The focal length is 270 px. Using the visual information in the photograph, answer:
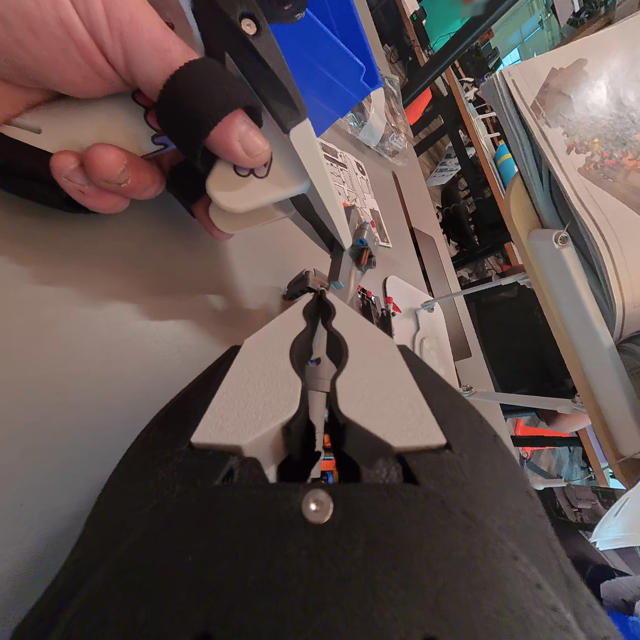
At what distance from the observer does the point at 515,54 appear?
13.181ft

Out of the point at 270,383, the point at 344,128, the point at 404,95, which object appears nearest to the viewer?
the point at 270,383

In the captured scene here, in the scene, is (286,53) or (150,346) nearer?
(150,346)

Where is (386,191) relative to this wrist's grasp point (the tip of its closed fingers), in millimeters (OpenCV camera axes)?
(115, -208, 315)

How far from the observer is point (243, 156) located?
0.12 m

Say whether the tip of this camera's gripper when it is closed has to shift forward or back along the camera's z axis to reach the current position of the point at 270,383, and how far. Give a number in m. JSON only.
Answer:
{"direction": "back", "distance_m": 0.073}

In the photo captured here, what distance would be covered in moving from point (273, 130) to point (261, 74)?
20 mm

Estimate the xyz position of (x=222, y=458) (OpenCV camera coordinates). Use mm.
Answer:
(-22, 31, 60)

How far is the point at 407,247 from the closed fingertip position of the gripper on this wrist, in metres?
0.35

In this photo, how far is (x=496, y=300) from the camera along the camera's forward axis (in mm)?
1013

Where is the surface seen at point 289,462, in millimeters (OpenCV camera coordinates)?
(-19, 87, 164)

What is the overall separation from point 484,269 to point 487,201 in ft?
3.76

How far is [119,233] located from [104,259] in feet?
0.07

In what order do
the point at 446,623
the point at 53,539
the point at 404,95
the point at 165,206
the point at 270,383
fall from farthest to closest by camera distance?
1. the point at 404,95
2. the point at 165,206
3. the point at 53,539
4. the point at 270,383
5. the point at 446,623

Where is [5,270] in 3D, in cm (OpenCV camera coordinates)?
(-14.7, -2.3, 12.6)

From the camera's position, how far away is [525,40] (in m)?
3.93

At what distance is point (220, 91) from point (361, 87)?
0.23 m

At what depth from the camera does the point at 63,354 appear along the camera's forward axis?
131 mm

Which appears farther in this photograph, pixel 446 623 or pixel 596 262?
pixel 596 262

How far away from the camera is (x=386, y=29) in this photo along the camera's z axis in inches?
76.25

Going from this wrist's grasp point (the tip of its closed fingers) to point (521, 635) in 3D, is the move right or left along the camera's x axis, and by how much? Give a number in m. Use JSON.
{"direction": "right", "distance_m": 0.027}

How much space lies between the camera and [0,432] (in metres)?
0.11

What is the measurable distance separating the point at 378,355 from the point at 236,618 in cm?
6.8

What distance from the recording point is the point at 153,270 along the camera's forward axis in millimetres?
170

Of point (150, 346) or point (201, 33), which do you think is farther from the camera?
point (150, 346)

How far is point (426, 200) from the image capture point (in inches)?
24.10

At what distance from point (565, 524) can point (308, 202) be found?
565 millimetres
